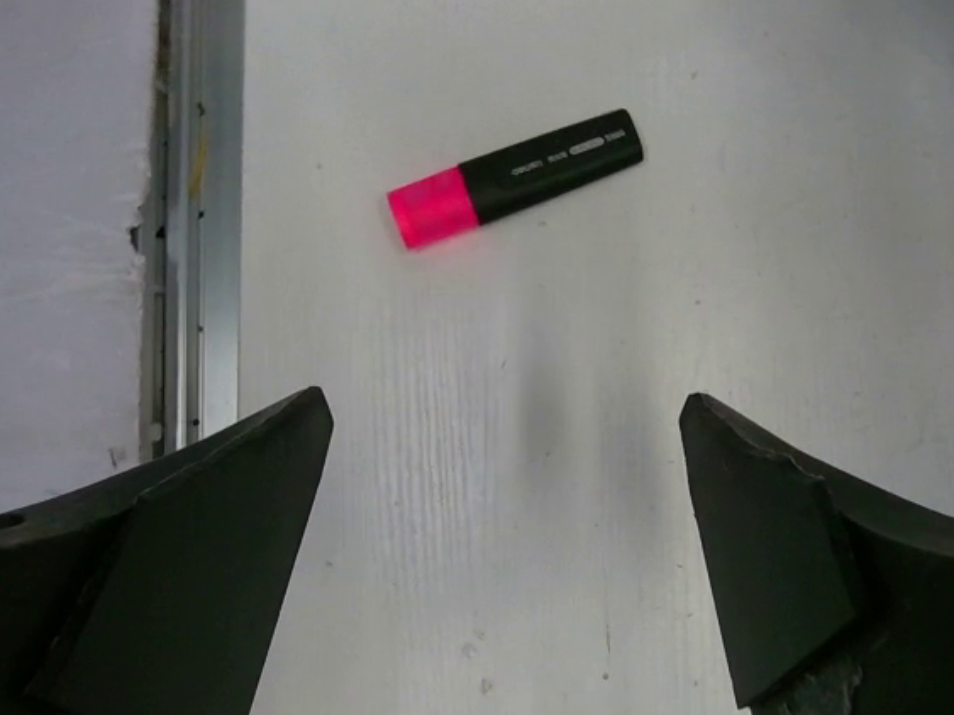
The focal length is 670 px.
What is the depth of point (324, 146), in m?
0.29
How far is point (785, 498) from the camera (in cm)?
9.1
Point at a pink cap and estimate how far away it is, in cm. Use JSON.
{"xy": [432, 209], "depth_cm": 26.8}
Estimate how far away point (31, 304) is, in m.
0.30
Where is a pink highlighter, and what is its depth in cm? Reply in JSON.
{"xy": [492, 187], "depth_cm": 26.6}
